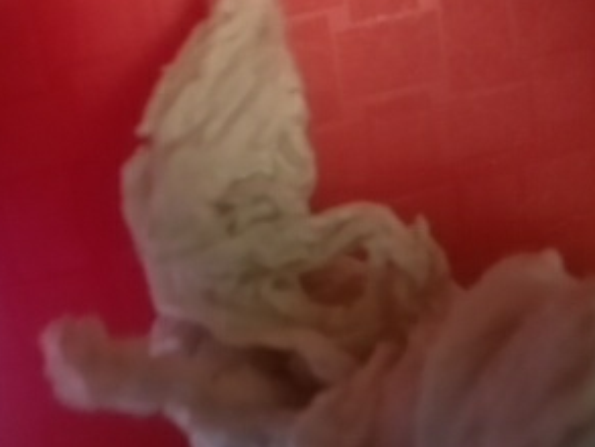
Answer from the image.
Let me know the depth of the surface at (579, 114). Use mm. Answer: approx. 75 mm
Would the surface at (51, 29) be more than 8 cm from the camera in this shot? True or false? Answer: false
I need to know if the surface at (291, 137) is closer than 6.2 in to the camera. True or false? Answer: true
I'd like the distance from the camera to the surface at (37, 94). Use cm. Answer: approx. 6 cm
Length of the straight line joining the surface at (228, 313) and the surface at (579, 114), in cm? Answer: approx. 4 cm
